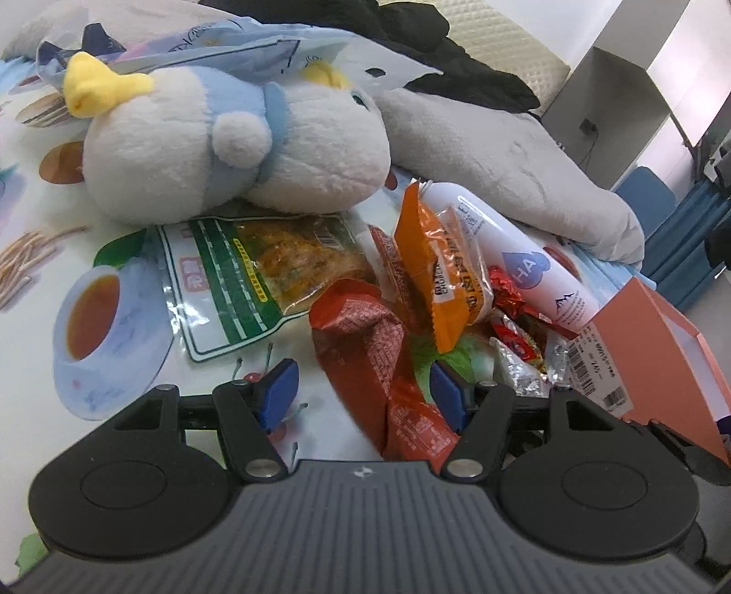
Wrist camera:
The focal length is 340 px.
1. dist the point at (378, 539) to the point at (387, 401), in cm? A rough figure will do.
12cm
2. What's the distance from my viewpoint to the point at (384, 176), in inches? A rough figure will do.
9in
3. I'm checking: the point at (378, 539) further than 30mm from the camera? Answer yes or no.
yes
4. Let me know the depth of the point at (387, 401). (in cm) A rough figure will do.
16cm
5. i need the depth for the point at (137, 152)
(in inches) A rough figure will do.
5in
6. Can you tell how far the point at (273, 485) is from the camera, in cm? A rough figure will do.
5cm
